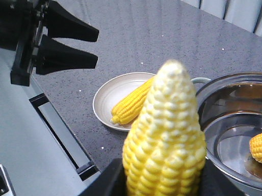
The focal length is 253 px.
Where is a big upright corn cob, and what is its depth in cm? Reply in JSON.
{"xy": [164, 153], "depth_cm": 9.7}
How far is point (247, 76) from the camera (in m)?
0.469
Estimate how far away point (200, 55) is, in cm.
75.4
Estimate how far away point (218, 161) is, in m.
0.341
